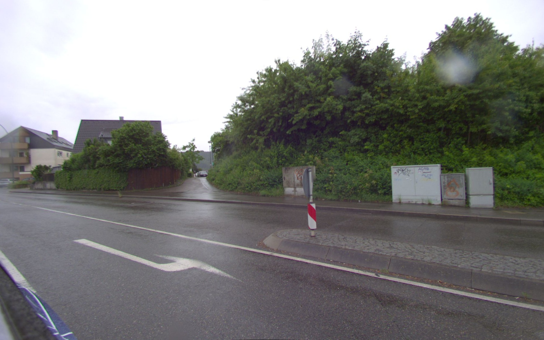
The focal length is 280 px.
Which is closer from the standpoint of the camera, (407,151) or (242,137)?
(407,151)

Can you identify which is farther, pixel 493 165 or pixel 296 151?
pixel 296 151

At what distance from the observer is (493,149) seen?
550 inches

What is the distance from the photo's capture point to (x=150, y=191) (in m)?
22.3

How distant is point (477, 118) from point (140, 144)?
73.7 ft

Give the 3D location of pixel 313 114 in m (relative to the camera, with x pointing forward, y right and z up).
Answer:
(15.99, 2.58, 2.98)

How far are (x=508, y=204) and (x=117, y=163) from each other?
928 inches

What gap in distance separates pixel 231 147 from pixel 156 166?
10002mm

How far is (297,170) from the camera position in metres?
15.2

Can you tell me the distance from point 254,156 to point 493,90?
14.3 meters

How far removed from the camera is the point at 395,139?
1512 cm

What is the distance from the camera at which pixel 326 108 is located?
15.5 m

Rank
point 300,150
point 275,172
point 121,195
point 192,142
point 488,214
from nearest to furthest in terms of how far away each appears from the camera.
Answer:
point 488,214 < point 275,172 < point 300,150 < point 121,195 < point 192,142

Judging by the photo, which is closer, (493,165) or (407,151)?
(493,165)

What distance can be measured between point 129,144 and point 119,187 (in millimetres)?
3903

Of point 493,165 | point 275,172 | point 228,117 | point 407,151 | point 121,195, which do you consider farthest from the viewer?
point 228,117

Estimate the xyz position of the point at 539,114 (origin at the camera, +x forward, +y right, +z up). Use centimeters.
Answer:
(1306, 1256, 247)

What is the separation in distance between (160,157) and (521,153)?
880 inches

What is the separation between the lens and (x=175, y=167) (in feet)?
81.1

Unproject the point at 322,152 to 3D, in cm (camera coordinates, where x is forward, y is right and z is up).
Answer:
(1671, 326, 93)

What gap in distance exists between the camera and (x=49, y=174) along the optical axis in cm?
3249

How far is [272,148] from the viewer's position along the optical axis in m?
17.3

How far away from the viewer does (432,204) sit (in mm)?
11206
